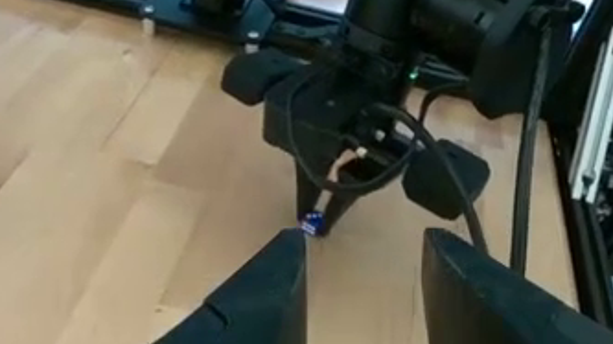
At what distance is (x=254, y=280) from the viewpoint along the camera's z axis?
0.083 meters

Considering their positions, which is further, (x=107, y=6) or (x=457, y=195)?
(x=107, y=6)

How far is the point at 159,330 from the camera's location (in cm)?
37.7

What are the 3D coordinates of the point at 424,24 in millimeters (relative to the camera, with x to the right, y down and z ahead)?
(67, -85, 339)

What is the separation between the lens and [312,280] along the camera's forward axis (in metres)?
0.424

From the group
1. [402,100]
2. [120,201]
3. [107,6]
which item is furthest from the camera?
[107,6]

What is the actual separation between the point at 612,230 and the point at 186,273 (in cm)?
50.0

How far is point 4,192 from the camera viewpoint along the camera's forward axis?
42.8 centimetres

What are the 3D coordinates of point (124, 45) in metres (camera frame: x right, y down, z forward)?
(-0.180, -0.125, 0.579)

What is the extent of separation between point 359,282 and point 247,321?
368mm

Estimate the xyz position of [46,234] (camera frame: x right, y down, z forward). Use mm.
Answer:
(-179, 43, 410)

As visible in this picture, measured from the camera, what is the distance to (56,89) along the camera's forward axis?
1.700 ft

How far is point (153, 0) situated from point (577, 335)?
602 millimetres

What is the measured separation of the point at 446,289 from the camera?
9.0 cm

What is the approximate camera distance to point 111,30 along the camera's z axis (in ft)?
1.947

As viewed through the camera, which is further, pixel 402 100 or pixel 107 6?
pixel 107 6

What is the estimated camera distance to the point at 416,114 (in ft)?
1.920

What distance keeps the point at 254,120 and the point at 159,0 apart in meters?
0.183

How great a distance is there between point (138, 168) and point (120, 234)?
67 mm

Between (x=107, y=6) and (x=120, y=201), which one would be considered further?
(x=107, y=6)

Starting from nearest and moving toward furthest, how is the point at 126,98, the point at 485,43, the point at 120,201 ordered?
1. the point at 485,43
2. the point at 120,201
3. the point at 126,98

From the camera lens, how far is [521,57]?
0.311 metres

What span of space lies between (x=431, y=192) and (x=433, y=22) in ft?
0.359
